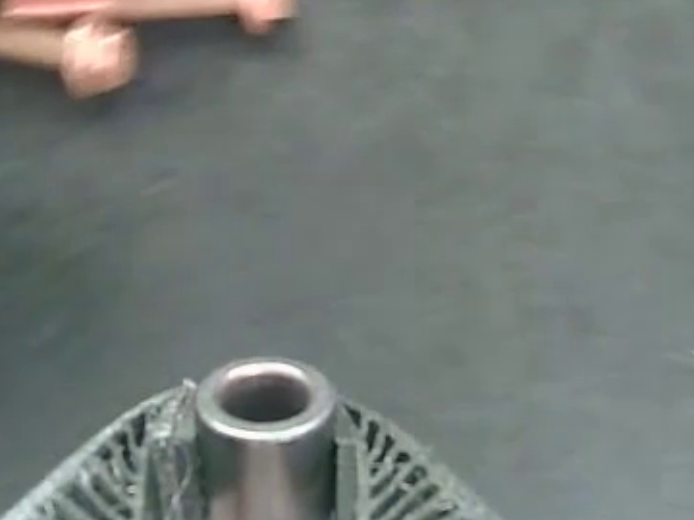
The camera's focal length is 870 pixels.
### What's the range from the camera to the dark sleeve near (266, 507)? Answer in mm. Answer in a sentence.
The dark sleeve near (266, 507) has a depth from the camera of 118 millimeters.

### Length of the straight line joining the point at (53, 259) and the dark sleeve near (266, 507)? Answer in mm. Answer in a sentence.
Going straight from the point at (53, 259) to the dark sleeve near (266, 507) covers 136 millimeters.

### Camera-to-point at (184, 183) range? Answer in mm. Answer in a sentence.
In this image, the depth of the point at (184, 183) is roughly 234 millimeters.

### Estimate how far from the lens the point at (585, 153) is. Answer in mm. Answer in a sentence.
In this image, the depth of the point at (585, 153) is roughly 233 millimeters.

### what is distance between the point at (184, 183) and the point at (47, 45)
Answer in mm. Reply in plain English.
Straight-line distance, the point at (184, 183) to the point at (47, 45): 51 millimeters.

